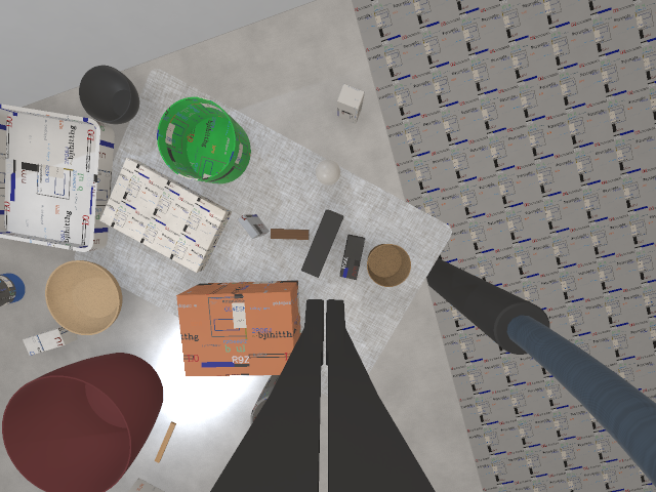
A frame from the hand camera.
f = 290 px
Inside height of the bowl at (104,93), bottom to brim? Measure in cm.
4
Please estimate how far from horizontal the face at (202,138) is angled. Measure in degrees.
0
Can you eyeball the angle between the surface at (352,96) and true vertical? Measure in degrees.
90
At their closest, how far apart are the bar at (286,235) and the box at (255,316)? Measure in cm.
7
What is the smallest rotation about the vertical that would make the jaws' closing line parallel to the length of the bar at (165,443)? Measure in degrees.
66
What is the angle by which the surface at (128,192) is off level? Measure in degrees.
0
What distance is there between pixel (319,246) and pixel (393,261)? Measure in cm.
18
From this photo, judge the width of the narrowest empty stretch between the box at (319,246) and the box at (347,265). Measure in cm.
2
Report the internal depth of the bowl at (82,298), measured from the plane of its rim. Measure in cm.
3
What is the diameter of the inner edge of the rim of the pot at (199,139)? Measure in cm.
11
